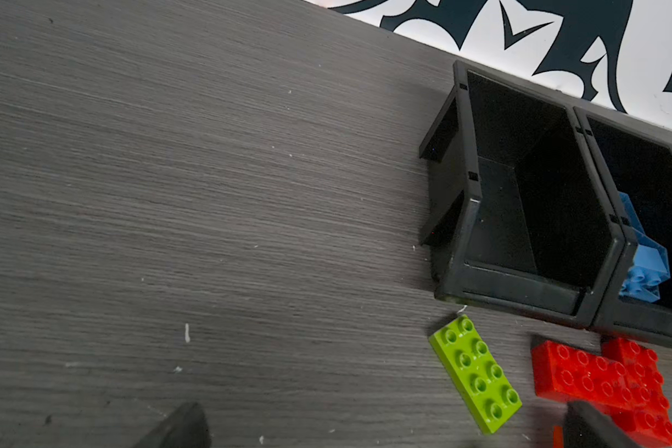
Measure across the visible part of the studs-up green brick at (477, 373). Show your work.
True size ~ 3.2 cm
Opposite edges: (456, 387), (495, 362)
Size in pixels = sqrt((495 - 456)**2 + (387 - 362)**2) = 46 px
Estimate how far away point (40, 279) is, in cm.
19.6
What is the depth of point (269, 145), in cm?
29.9
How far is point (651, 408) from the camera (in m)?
0.262
